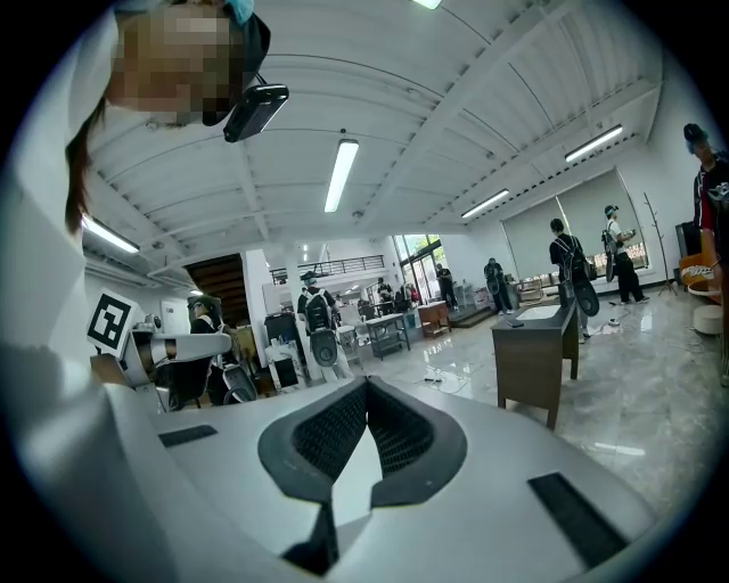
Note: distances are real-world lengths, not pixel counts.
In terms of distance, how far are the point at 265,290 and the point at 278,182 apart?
2880 mm

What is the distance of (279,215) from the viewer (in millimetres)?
2636

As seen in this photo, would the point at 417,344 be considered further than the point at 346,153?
Yes

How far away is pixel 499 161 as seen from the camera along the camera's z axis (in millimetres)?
2059

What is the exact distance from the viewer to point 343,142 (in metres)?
1.287

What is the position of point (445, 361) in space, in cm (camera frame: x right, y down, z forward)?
(120.1, 105.7, 241.6)

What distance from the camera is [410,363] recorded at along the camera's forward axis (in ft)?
8.945

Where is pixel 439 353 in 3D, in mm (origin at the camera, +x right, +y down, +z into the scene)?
(1251, 1066, 2806)

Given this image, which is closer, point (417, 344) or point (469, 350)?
point (469, 350)

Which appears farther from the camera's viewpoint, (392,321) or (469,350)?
(392,321)

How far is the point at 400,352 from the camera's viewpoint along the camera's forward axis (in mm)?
3459

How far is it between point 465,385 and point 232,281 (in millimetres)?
4658

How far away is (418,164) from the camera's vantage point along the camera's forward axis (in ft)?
7.035

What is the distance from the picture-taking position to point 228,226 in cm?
239.3

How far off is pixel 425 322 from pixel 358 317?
1592 mm

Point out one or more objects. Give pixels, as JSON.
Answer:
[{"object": "desk", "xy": [535, 342]}]

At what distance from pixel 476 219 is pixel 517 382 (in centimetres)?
476.2

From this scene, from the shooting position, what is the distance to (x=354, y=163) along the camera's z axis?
194.4 cm
